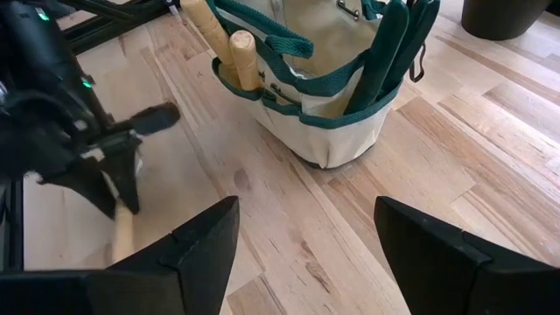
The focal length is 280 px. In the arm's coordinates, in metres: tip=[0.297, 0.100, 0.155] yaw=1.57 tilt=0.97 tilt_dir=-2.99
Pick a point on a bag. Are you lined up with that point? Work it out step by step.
Bag: pixel (341, 132)
Spot straight below the gripper: (341, 285)
Gap right in the image ≈ 0.017 m
Gap up in the image ≈ 0.102 m
Image right, in the arm's axes = (cos(yaw), sin(yaw)) = (cos(1.57), sin(1.57)) = (0.001, 1.000)
Image up, in the arm's axes = (-sin(yaw), cos(yaw)) = (-1.000, 0.001)
Move = gap right · image right + gap up · image up = 0.017 · (0.001, 1.000) + 0.102 · (-1.000, 0.001) = (-0.102, 0.017) m
Goal = tip + move = (0.297, 0.100) + (-0.102, 0.017) = (0.195, 0.117) m
Length of the move = √((-0.102)² + 0.017²) = 0.103 m
Lined up (within 0.02 m)? 0.103 ≥ 0.02, so no
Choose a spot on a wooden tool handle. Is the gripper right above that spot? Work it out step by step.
Wooden tool handle: pixel (123, 237)
Spot straight below the gripper: (341, 285)
Gap right in the image ≈ -0.226 m
Gap up in the image ≈ 0.053 m
Image right, in the arm's axes = (cos(yaw), sin(yaw)) = (cos(1.57), sin(1.57)) = (0.001, 1.000)
Image up, in the arm's axes = (-sin(yaw), cos(yaw)) = (-1.000, 0.001)
Move = gap right · image right + gap up · image up = -0.226 · (0.001, 1.000) + 0.053 · (-1.000, 0.001) = (-0.053, -0.226) m
Goal = tip + move = (0.297, 0.100) + (-0.053, -0.226) = (0.244, -0.126) m
Length of the move = √((-0.053)² + (-0.226)²) = 0.232 m
Lined up (within 0.02 m)? 0.232 ≥ 0.02, so no
